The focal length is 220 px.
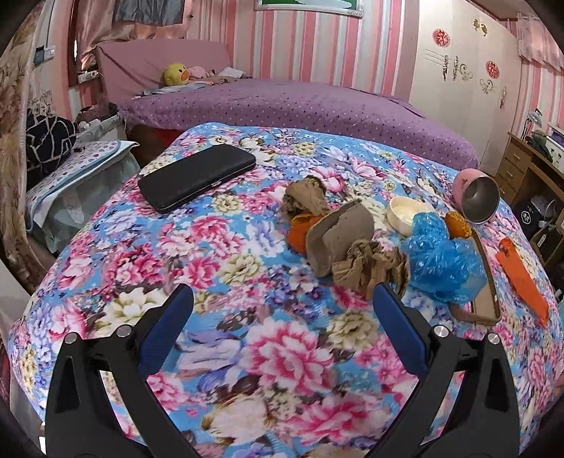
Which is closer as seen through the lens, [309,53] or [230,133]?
[230,133]

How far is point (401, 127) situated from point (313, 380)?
3.248 feet

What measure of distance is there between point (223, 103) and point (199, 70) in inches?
50.78

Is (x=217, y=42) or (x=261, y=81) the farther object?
(x=217, y=42)

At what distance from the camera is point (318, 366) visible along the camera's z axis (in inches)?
4.62

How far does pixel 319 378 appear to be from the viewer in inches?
4.37

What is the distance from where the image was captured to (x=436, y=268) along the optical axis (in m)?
0.130

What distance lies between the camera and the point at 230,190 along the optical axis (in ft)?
0.818

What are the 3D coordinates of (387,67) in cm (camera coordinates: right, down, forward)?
(129.7, -197.3, 192.1)

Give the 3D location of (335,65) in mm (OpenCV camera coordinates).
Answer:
(660, -1991, 2085)

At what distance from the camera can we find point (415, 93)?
1596mm

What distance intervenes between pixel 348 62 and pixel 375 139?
2068mm

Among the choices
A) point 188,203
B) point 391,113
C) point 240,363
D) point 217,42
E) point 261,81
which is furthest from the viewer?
point 217,42

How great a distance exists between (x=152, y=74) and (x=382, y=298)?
6.428 ft

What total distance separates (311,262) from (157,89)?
180.0 cm

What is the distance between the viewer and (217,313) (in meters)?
0.139

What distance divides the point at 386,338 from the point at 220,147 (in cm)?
31.2

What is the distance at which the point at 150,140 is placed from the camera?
103.1 cm

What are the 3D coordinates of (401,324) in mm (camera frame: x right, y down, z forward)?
(50, 40, 76)

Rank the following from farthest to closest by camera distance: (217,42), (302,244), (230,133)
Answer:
(217,42), (230,133), (302,244)

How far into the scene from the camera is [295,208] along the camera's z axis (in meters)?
0.202

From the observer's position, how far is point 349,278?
5.28 inches
